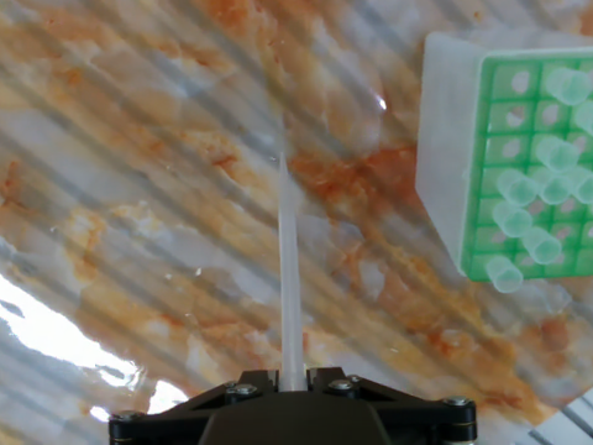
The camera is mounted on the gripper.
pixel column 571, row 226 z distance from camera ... 30.3 cm.
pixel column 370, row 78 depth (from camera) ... 40.3 cm.
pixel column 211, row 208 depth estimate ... 44.0 cm.
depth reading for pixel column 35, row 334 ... 48.3 cm.
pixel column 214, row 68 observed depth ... 39.5 cm.
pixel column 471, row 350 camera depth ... 51.2 cm.
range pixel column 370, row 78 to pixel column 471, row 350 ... 26.9 cm.
